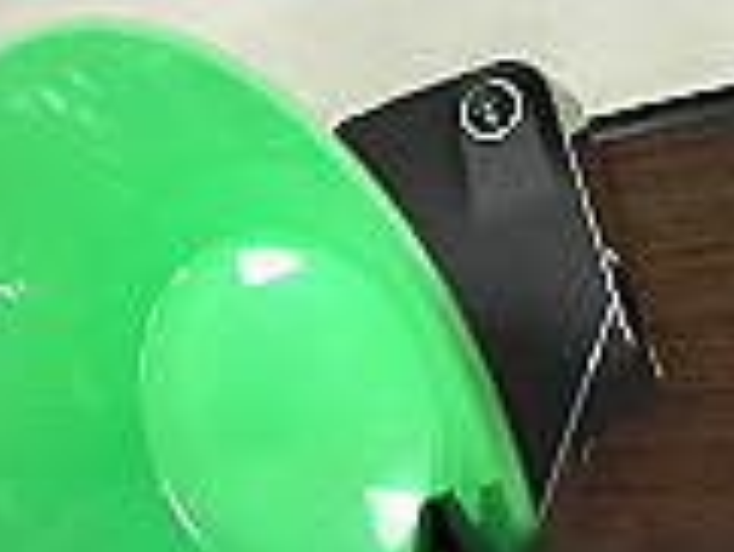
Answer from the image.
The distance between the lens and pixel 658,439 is 584 mm.
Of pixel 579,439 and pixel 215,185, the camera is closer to pixel 215,185.
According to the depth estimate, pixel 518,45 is 784 mm from the camera.
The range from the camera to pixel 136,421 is 190 mm.
